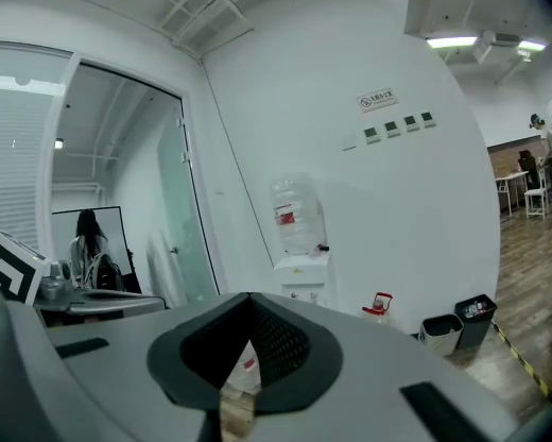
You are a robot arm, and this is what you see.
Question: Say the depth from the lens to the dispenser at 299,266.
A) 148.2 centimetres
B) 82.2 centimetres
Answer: B) 82.2 centimetres

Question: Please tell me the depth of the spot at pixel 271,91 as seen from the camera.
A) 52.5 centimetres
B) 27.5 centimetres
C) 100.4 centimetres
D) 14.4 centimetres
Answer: C) 100.4 centimetres

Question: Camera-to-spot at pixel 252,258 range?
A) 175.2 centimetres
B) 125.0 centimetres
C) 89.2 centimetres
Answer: B) 125.0 centimetres

